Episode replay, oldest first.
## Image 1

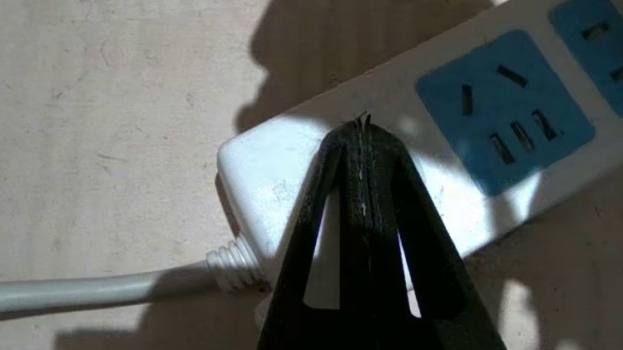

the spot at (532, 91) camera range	13 cm
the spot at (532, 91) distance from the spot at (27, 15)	14 cm
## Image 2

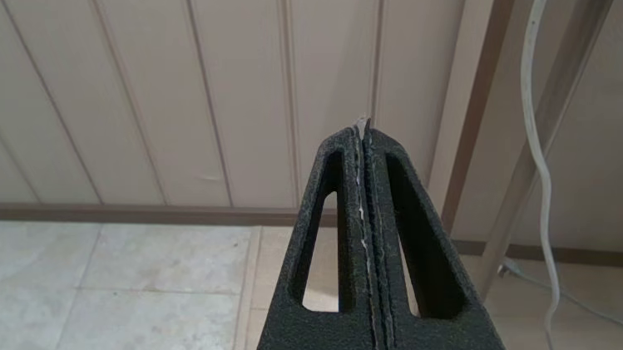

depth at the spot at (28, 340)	87 cm
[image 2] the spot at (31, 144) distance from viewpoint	88 cm
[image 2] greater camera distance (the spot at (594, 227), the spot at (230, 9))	The spot at (594, 227)
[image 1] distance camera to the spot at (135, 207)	15 cm
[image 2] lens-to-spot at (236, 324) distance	88 cm
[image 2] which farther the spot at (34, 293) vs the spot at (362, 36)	The spot at (34, 293)
